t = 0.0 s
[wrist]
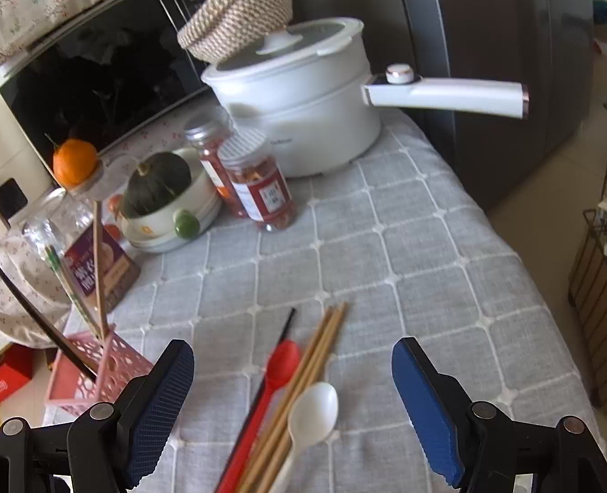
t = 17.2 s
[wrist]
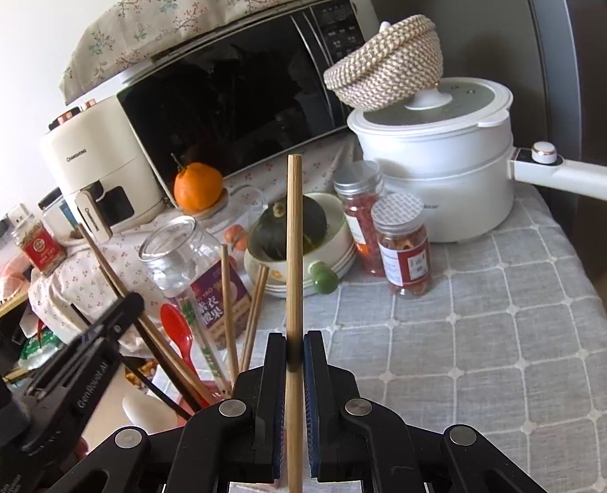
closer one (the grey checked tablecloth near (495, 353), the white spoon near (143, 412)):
white spoon
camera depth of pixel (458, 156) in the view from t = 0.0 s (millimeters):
533
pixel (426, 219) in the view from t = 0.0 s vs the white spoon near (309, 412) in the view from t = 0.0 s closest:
white spoon near (309, 412) in the view from t = 0.0 s
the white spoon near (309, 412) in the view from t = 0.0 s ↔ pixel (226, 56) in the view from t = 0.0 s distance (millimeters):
430
